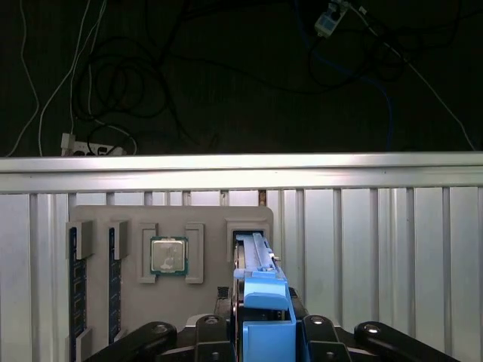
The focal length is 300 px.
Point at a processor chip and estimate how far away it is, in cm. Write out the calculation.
Pixel: (168, 249)
Edges: (169, 237), (169, 273)
Size in pixels = 273 - 237 = 36 px
Actual size: about 3.6 cm
Depth = focal length * actual size / size in pixels = 300 * 3.6 / 36 = 30.0 cm
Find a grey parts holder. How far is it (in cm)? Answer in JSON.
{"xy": [167, 298], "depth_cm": 30.4}
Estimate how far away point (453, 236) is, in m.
0.320
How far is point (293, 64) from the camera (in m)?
1.141
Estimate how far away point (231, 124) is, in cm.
113.6
